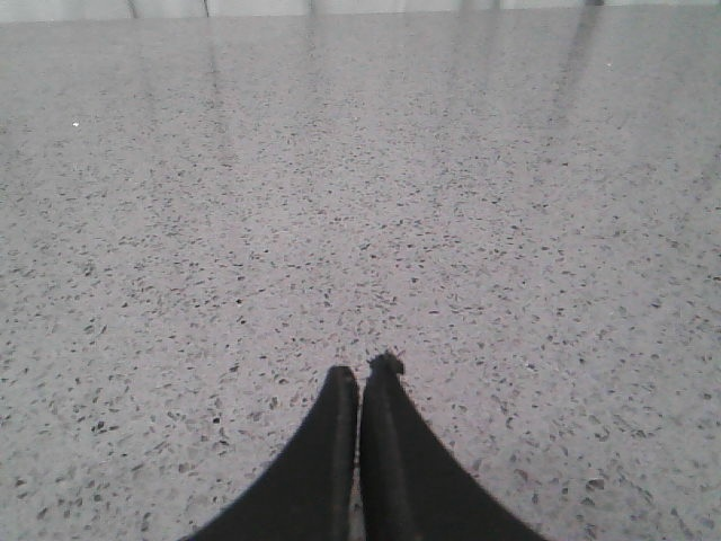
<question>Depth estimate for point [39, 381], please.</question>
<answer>177mm.</answer>
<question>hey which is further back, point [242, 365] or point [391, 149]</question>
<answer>Point [391, 149].</answer>
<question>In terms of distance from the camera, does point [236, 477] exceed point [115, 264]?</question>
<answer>No.</answer>
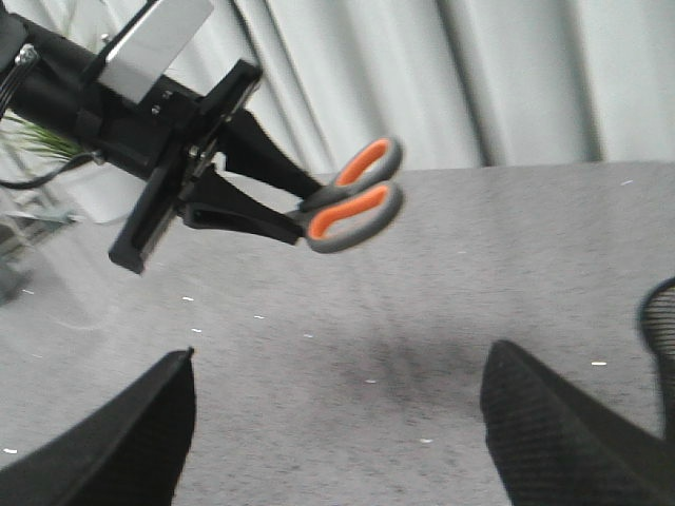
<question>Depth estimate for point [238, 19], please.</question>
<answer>820mm.</answer>
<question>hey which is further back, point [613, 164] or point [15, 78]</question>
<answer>Point [613, 164].</answer>
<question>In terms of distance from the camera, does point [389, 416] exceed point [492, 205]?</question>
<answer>No.</answer>
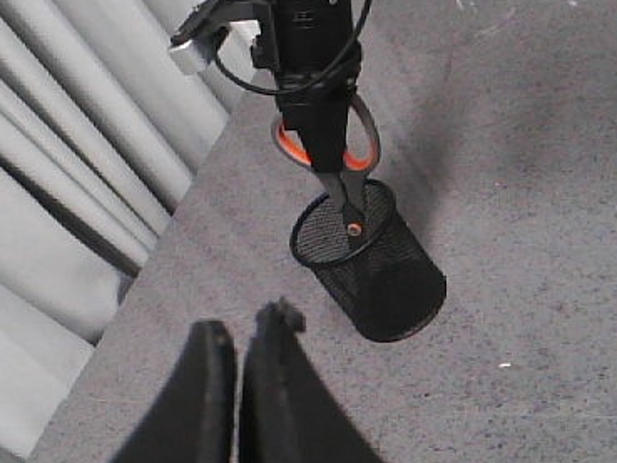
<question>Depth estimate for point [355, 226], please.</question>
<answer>621mm.</answer>
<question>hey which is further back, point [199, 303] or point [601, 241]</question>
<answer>Point [199, 303].</answer>
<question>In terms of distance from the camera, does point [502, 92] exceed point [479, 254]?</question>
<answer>Yes.</answer>
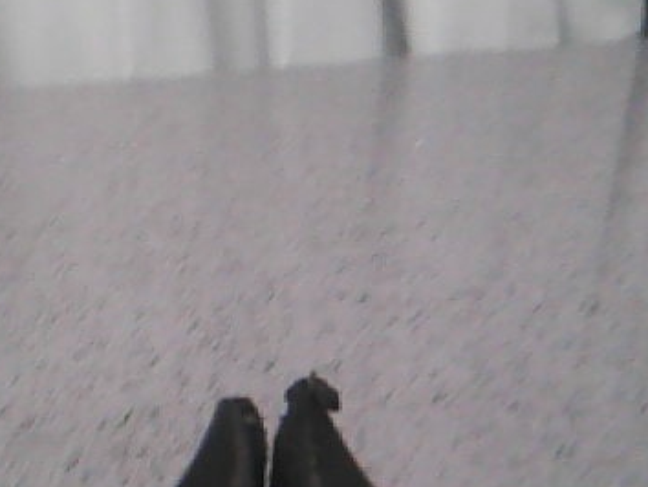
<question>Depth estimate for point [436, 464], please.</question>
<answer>256mm.</answer>
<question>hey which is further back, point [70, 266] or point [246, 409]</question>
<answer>Point [70, 266].</answer>
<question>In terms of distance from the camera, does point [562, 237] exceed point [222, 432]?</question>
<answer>Yes.</answer>
